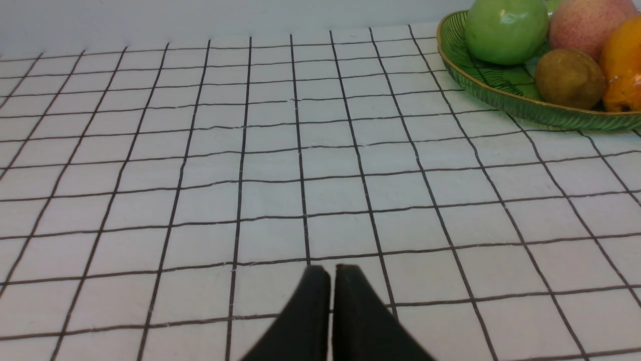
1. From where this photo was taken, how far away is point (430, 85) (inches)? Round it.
20 in
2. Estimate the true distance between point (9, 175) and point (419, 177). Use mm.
349 mm
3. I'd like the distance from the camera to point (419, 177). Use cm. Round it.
38 cm
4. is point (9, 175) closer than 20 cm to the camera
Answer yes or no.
No
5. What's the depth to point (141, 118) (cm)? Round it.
46 cm
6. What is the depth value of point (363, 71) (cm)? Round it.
53 cm
